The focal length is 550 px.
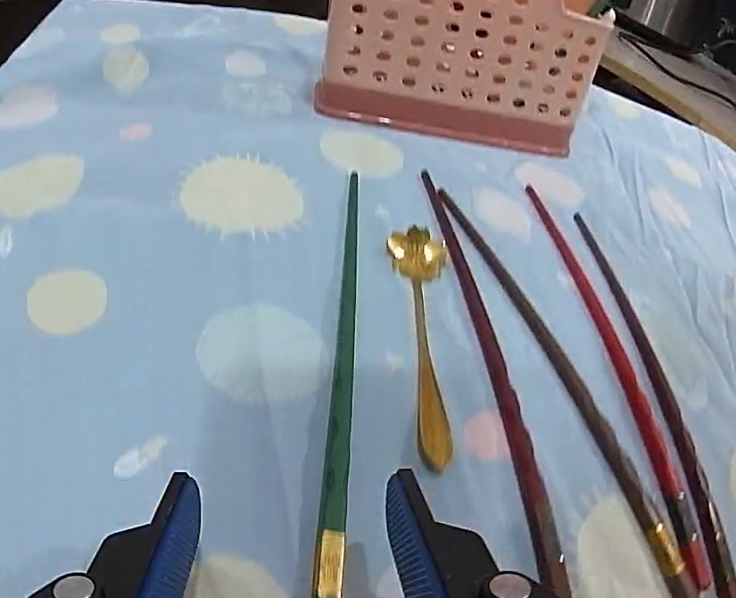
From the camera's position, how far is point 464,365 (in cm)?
21.2

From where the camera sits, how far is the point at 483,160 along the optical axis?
1.100 feet

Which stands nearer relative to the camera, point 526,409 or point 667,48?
point 526,409

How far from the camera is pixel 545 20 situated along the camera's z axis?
30.2cm

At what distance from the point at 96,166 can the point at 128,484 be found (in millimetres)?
183

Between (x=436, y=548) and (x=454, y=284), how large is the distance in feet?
0.545

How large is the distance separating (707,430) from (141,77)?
1.307ft

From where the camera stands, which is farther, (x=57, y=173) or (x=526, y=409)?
(x=57, y=173)

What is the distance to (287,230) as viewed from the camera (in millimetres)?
249

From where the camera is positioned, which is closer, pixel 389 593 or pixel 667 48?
pixel 389 593

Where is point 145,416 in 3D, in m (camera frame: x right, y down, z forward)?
(-0.072, 0.038, 0.166)

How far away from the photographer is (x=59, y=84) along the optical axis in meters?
0.314

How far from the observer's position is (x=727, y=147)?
0.480 meters

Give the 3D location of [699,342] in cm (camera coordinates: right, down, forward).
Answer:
(18.1, 1.9, 25.8)

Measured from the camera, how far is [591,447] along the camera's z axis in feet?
0.640

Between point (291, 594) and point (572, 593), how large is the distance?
9.0 cm

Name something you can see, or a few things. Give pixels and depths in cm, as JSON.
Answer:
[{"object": "pink holder", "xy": [460, 29], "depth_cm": 30.6}, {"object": "green chopstick", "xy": [342, 386], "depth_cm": 18.9}, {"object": "gold spoon", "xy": [425, 351], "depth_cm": 21.4}]

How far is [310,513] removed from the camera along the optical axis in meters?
0.155
